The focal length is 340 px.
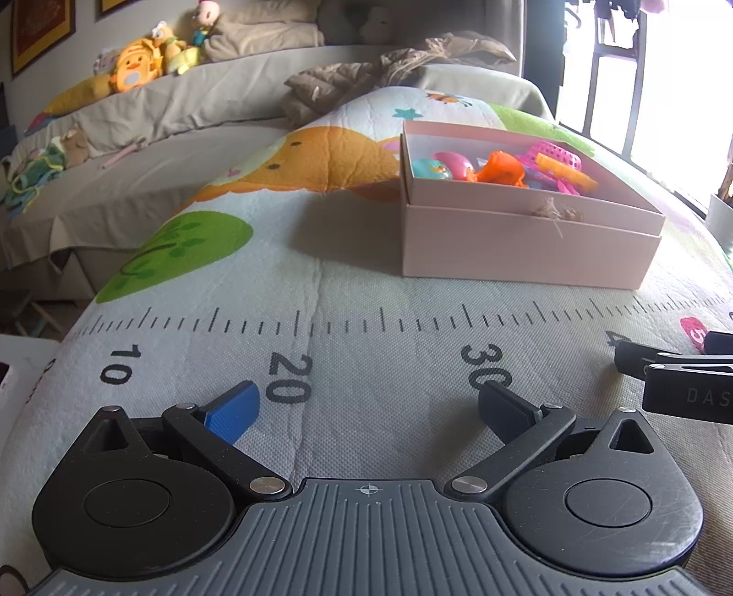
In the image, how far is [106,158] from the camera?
100.8cm

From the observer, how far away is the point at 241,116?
110.2 centimetres

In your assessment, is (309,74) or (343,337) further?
(309,74)

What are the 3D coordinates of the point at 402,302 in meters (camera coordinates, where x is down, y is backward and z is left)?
(0.000, -0.207, -0.021)

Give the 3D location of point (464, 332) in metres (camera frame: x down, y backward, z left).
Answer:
(0.017, -0.187, -0.055)

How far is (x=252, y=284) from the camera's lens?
0.22 metres

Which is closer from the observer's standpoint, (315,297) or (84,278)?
(315,297)

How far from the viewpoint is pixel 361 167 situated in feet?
1.28

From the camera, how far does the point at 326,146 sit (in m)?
0.42

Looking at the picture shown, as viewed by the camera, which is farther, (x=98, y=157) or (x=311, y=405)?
(x=98, y=157)

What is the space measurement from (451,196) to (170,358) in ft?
0.59

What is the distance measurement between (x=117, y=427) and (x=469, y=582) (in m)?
0.09

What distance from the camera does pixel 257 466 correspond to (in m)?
0.07

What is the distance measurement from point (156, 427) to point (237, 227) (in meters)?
0.23

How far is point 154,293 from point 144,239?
732 mm

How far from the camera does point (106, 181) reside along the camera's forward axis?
0.76m

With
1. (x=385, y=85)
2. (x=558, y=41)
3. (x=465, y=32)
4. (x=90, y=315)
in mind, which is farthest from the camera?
(x=558, y=41)

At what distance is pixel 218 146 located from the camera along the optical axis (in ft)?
2.63

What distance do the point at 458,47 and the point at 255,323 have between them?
0.90 metres

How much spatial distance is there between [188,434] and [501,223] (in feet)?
0.63

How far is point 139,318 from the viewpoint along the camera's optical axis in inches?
7.25

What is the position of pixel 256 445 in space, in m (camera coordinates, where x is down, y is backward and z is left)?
(0.061, -0.133, 0.047)

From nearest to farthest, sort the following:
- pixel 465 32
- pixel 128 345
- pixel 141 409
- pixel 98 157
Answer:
pixel 141 409 < pixel 128 345 < pixel 465 32 < pixel 98 157
